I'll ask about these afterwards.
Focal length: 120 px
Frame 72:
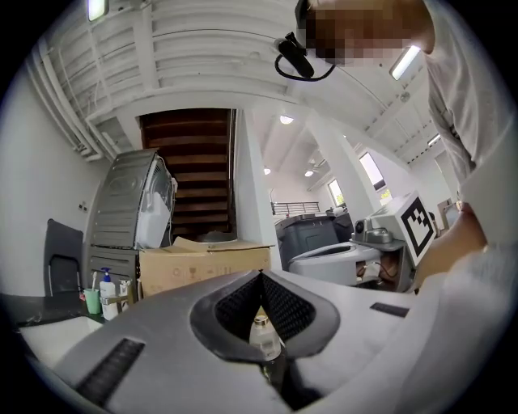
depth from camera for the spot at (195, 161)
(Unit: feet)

5.3 feet

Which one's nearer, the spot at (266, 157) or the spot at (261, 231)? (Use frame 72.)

The spot at (261, 231)

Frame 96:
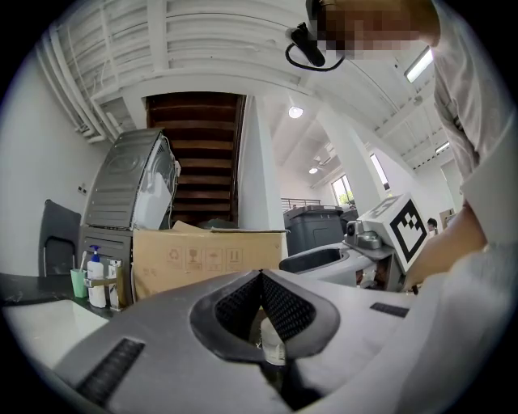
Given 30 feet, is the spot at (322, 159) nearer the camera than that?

Yes

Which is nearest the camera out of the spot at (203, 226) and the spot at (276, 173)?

The spot at (276, 173)

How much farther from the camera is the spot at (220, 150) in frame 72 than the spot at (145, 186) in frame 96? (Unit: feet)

3.3 feet

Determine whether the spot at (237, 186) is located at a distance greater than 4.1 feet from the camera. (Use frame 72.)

Yes

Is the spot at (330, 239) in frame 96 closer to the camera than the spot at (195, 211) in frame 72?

Yes

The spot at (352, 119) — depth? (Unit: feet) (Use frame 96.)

4.4 feet

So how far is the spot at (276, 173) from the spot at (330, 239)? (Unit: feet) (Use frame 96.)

2.1 feet

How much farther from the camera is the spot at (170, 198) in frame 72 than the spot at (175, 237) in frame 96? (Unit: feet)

2.7 feet

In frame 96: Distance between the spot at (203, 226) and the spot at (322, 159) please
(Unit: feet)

18.1 feet

